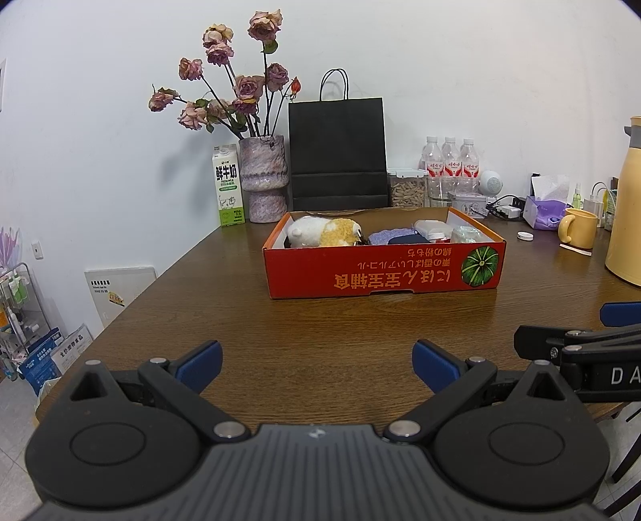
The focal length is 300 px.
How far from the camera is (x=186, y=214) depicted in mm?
935

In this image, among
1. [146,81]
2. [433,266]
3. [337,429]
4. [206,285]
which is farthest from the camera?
[146,81]

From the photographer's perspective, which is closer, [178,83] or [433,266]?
[433,266]

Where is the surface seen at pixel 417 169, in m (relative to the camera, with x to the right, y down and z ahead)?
(0.294, -0.290, 0.813)

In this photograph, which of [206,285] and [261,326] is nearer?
[261,326]

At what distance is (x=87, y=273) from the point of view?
1043mm

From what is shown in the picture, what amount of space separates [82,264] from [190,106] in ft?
3.07

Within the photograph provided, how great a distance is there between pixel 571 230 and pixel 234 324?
0.73 m

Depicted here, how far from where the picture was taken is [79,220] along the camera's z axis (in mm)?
956

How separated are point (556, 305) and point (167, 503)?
0.45 meters

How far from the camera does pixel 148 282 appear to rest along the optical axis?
1037mm

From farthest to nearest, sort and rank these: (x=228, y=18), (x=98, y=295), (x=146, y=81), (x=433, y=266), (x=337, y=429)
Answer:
1. (x=98, y=295)
2. (x=146, y=81)
3. (x=228, y=18)
4. (x=433, y=266)
5. (x=337, y=429)

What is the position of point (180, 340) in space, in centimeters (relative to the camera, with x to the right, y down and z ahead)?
(-16.3, 8.5, 32.2)

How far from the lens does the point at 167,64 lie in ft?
2.41

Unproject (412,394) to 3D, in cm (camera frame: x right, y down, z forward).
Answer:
(8.0, 10.6, 22.8)

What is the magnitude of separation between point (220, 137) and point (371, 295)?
732 millimetres

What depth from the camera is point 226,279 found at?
0.48 metres

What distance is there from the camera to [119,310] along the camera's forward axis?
1096 millimetres

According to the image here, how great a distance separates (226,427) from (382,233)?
1.733 ft

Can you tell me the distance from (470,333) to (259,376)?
22.6 centimetres

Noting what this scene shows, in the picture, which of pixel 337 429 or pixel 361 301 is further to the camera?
pixel 361 301

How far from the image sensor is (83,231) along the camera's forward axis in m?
0.98

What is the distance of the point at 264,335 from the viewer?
326 mm
